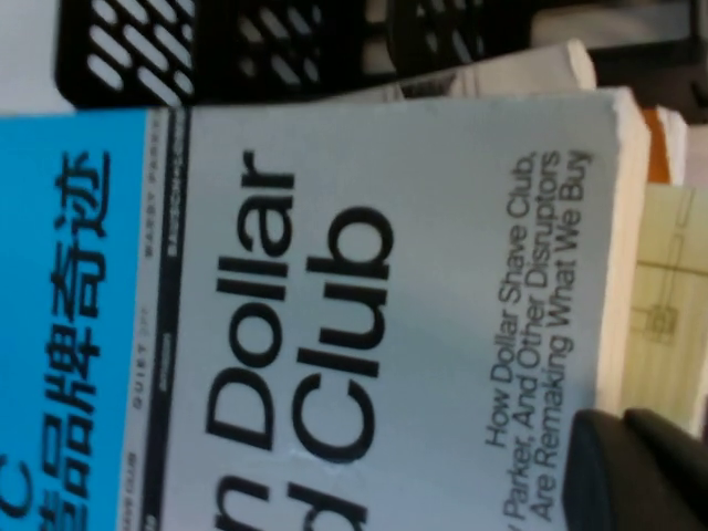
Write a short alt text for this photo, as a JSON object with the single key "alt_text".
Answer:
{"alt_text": "A pale grey book cover with large black lettering turned sideways, beside a bright blue cover with Chinese characters and a black slotted plastic object."}
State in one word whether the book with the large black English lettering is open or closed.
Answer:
Closed
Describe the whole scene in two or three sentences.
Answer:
A closed book fills much of the view, its printed cover turned sideways, with a pale grey area and a bright blue area carrying Chinese characters. Other books or papers show from beneath it at the right, near a pale yellowish surface with line drawings. A black plastic object with slotted holes runs along the top, and a dark, blurry shape, probably part of the gripper, enters at the bottom right.
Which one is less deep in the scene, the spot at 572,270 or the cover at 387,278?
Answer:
spot at 572,270
